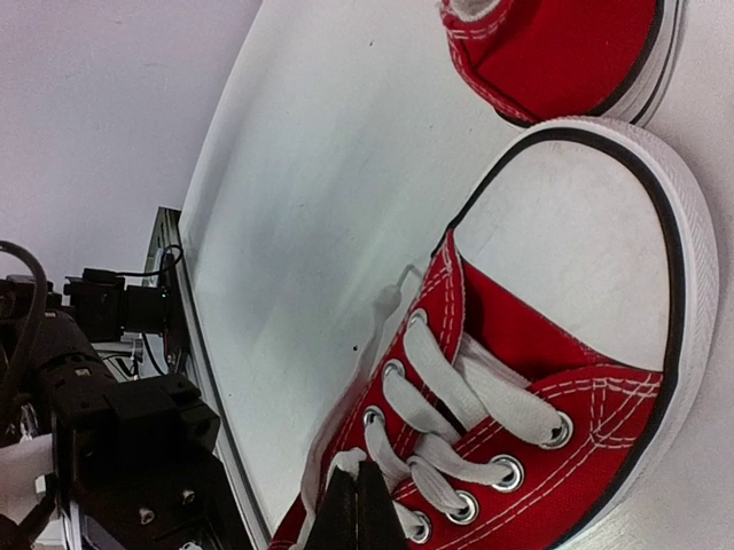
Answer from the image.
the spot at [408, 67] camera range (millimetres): 192
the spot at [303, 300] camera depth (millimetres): 249
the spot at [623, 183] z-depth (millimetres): 67
